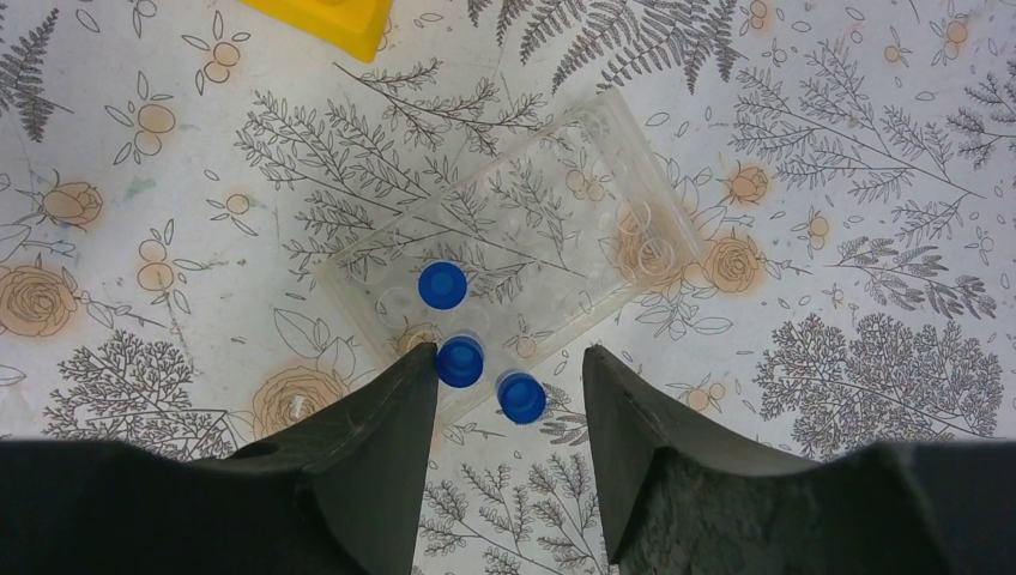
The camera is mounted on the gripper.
If you stretched a string from the blue cap at (442, 284) straight to the floral table cover at (213, 149), how long would it be? Tell me briefly. Answer: Straight line: 13.3 cm.
Would you mind estimating how wide the blue cap at (442, 284) is? Answer in a sentence. Answer: I'd say 1.2 cm.
I'd like the distance from the camera to the floral table cover at (213, 149). Tell me briefly. Answer: 20.3 cm.
Find the depth of the blue cap at (442, 284). Tell me briefly. Answer: Approximately 13.4 cm.
